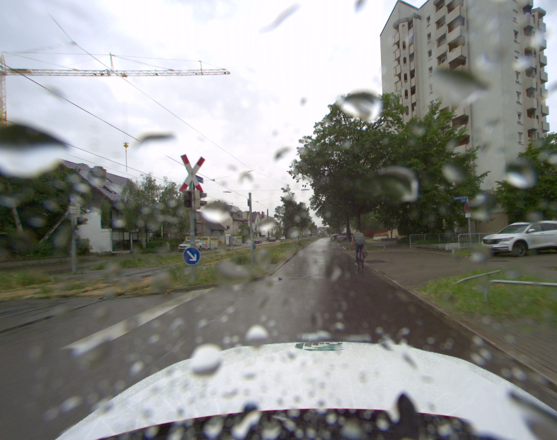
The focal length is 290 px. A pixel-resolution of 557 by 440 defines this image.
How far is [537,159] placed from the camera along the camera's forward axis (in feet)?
92.5

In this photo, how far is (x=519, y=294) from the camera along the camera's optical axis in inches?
202

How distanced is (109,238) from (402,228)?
34437 mm

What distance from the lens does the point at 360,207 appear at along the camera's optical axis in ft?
94.9

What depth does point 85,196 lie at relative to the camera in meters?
27.5

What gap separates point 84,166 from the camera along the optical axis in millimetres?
42025

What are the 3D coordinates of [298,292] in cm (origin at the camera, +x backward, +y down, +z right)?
(-749, 187, 58)

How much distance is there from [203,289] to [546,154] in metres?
37.4

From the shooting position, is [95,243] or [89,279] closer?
[89,279]

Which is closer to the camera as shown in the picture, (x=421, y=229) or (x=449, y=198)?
(x=449, y=198)

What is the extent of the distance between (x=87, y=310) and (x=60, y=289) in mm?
4033

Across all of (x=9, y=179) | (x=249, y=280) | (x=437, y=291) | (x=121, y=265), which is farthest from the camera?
(x=9, y=179)

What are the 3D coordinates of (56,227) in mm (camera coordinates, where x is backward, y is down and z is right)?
(-25835, 676, -17489)

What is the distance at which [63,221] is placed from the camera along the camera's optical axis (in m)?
26.2

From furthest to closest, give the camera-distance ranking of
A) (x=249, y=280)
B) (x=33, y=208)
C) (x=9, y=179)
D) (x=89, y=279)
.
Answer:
(x=33, y=208) → (x=9, y=179) → (x=89, y=279) → (x=249, y=280)

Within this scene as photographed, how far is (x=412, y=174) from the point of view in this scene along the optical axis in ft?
77.9

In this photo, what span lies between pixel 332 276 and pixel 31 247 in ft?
79.1

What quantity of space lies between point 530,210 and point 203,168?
33.9 m

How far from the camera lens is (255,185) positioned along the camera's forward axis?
1023 centimetres

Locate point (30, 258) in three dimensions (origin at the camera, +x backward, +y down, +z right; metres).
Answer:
(-22.94, 2.72, -17.27)

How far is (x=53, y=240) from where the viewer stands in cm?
2637

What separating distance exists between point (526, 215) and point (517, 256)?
22.9 m
